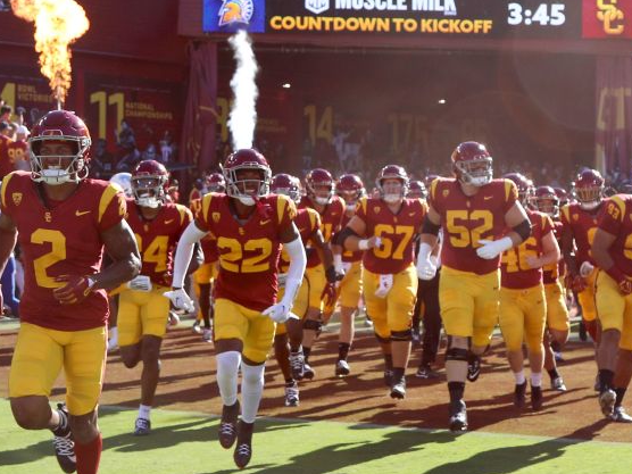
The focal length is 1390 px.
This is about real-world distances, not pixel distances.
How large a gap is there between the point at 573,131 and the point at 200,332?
58.7ft

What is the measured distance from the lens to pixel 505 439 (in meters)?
9.80

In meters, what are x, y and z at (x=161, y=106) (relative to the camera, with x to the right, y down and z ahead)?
(-3.46, -2.96, 32.12)

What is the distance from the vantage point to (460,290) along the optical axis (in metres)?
10.5

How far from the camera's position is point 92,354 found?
23.3 feet

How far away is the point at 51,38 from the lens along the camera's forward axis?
29.0 meters

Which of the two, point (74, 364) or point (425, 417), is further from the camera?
point (425, 417)

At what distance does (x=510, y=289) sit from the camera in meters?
11.4

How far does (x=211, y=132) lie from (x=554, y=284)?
16.4 meters

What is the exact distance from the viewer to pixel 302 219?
1195 cm

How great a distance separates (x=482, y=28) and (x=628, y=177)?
14.1ft

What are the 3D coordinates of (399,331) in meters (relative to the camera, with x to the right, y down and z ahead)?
(0.74, 0.84, 12.32)

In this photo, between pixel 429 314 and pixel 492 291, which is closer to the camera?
pixel 492 291

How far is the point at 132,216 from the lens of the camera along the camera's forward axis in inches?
437

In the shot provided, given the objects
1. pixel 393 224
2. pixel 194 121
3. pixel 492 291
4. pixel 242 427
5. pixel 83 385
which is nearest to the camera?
pixel 83 385

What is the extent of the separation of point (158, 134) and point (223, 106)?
161cm

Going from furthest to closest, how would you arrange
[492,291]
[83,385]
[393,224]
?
[393,224]
[492,291]
[83,385]

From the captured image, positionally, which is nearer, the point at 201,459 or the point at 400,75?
the point at 201,459

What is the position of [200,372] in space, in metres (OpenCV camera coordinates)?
(-1.18, 1.39, 14.40)

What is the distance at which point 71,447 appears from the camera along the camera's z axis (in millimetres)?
7955

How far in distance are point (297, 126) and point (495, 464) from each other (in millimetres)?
26224

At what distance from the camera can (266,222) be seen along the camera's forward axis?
29.4 ft

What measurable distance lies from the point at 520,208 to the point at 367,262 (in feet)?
9.86
